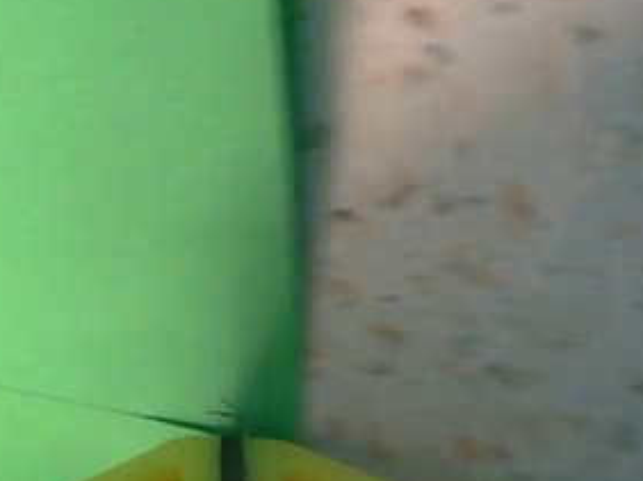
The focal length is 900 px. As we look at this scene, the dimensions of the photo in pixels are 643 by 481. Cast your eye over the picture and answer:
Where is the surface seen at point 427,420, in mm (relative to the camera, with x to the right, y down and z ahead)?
(10, 17, 89)

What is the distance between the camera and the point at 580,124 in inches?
3.14

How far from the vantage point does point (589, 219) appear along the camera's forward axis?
8.1 centimetres

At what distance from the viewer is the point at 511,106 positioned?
0.08 m

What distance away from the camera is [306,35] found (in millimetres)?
87

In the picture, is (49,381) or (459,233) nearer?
(459,233)

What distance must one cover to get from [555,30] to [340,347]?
0.120 feet

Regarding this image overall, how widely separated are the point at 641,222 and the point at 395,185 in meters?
0.02

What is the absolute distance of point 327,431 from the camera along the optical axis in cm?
9.4

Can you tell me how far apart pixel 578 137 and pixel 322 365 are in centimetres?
3.3

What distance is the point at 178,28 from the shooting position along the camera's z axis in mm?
92

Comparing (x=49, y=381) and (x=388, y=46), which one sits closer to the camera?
(x=388, y=46)

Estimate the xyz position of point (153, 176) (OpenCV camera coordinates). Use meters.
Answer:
(-0.018, -0.007, 0.096)

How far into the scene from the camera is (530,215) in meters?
0.08

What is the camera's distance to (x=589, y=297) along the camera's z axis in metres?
0.08

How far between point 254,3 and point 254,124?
12mm

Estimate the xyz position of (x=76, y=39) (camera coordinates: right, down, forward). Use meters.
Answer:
(-0.027, -0.022, 0.096)

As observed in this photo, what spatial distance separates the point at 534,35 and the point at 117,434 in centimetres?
6.3

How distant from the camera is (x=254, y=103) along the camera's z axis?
0.295 ft

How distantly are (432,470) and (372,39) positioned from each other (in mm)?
42
